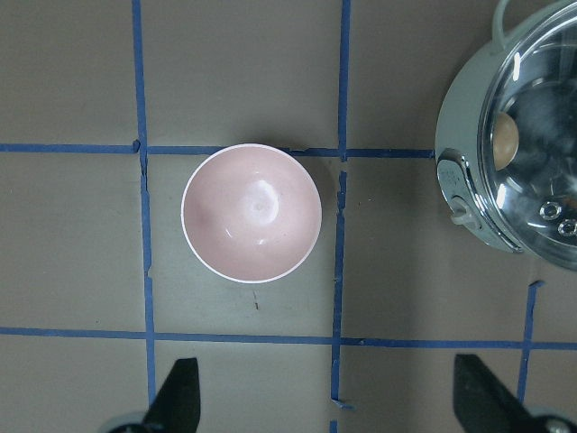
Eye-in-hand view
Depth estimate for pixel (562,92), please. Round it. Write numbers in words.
Seventeen inches.
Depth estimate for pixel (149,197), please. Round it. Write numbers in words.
Twenty inches.
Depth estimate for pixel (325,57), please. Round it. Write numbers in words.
Nineteen inches.
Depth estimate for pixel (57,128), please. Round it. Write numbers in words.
Twenty inches.
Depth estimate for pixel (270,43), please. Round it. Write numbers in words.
Nineteen inches.
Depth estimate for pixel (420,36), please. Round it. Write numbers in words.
Nineteen inches.
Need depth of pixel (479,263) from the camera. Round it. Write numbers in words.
Twenty inches.
